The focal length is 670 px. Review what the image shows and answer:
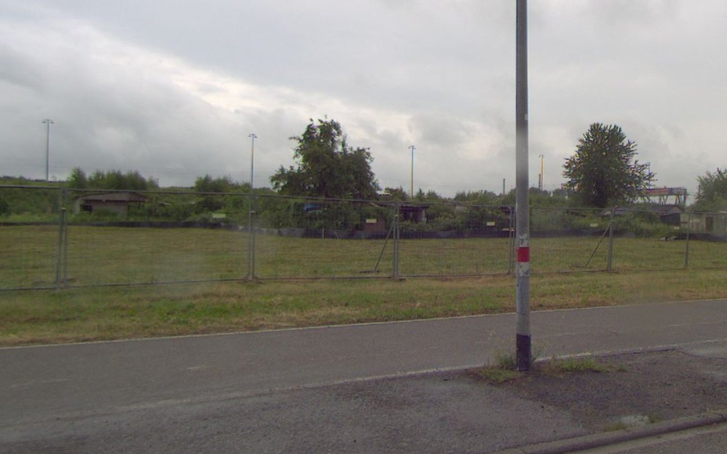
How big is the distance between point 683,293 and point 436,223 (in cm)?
3671

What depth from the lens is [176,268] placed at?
1748 centimetres

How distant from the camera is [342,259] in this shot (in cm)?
2048

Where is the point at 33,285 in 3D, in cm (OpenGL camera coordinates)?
(-601, -102, -1359)

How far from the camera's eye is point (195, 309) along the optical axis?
34.9ft

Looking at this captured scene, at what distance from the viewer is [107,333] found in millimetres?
8797

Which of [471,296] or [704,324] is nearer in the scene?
[704,324]

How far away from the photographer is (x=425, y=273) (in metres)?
17.1

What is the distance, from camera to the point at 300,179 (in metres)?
52.5

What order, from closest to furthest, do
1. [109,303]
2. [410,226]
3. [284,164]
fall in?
[109,303]
[410,226]
[284,164]

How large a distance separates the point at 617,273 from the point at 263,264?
929cm

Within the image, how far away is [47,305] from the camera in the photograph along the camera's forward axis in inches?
436

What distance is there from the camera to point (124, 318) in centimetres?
980

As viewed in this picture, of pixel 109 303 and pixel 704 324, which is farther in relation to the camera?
pixel 109 303

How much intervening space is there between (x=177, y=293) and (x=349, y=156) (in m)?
36.1

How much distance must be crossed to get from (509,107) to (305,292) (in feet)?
21.6

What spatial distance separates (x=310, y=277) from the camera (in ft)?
51.9

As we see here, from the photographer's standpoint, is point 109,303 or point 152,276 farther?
point 152,276

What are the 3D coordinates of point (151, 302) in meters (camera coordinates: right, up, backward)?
(-3.24, -1.12, -11.21)

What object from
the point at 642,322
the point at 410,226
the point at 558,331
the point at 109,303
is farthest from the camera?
the point at 410,226

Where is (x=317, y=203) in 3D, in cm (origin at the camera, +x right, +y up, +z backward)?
(-296, 152, -4677)

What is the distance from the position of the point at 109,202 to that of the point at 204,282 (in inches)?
2374

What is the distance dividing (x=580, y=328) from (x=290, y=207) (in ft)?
127
